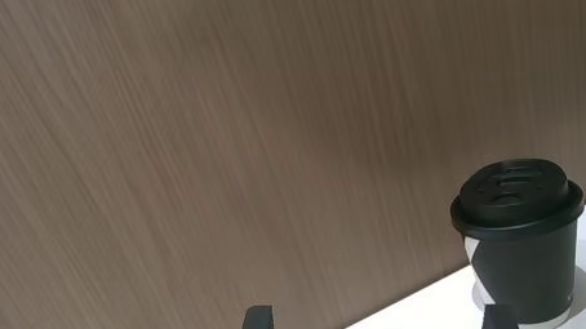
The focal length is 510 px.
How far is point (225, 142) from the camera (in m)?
0.352
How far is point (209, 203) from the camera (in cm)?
36.0
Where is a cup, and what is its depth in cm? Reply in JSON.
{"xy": [523, 241], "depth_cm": 32.3}
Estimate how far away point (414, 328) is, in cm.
41.4
